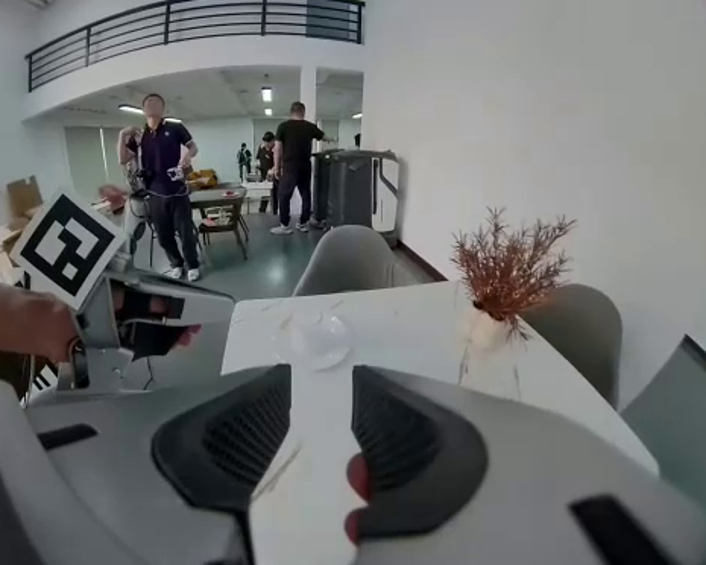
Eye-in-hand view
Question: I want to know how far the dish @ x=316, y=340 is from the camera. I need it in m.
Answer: The camera is 0.441 metres from the dish @ x=316, y=340.

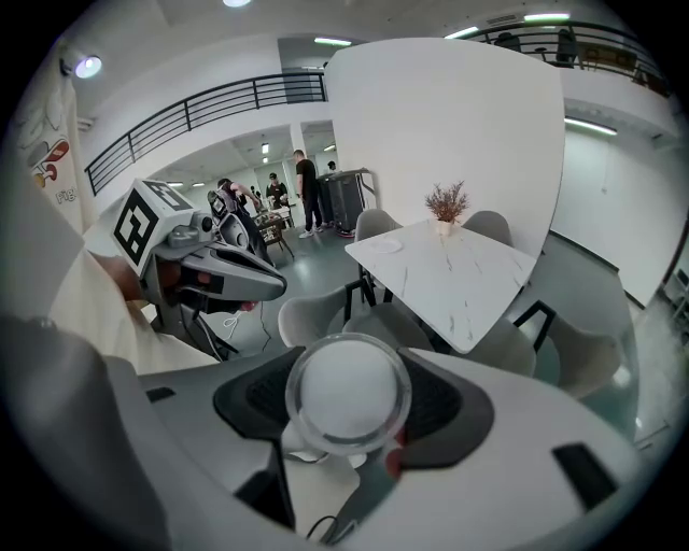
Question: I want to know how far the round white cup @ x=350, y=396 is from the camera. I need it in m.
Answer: The camera is 0.064 metres from the round white cup @ x=350, y=396.

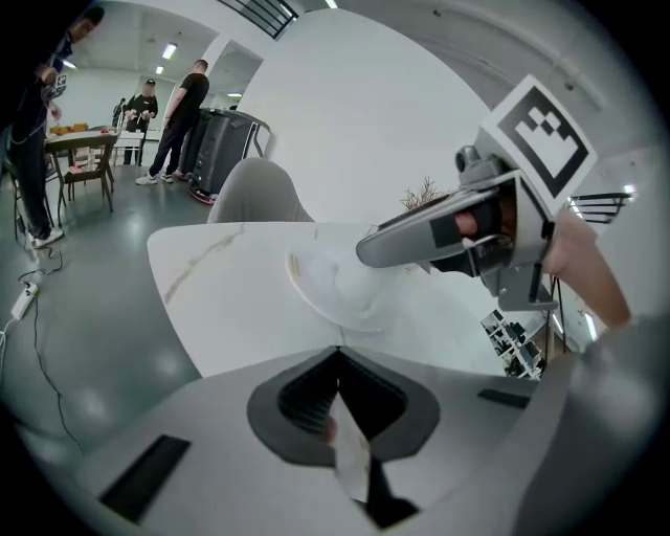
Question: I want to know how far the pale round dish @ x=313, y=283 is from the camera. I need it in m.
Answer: The camera is 0.170 metres from the pale round dish @ x=313, y=283.

